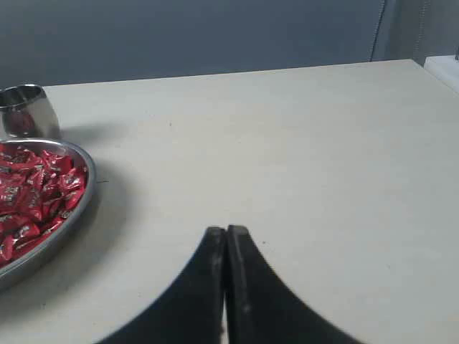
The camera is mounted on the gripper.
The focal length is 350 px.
**Question:** Suppose a hand presses on the camera-view right side of the cup and shoves it sideways; will the cup go away from the gripper or toward the gripper?
**Answer:** away from the gripper

**Question:** Which half of a non-mirrored copy of this photo contains the part of the bowl at (18, 269), right or left?
**Answer:** left

**Question:** To centre the cup by extending the frame, which side should I extend, left or right?
**Answer:** left

